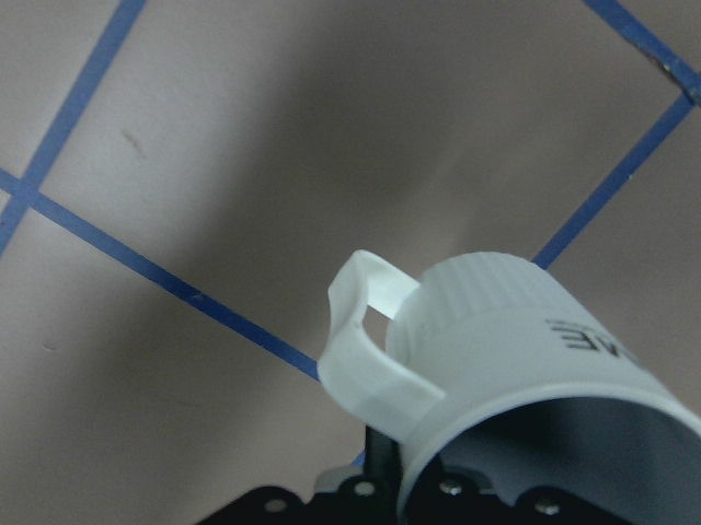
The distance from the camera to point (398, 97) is 0.24 m.
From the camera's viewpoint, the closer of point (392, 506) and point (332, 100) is point (392, 506).
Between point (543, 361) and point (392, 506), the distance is 0.05 m.
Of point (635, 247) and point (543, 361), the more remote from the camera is point (635, 247).
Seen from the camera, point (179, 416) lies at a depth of 0.29 m.
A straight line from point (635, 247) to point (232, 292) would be 0.21 m long.
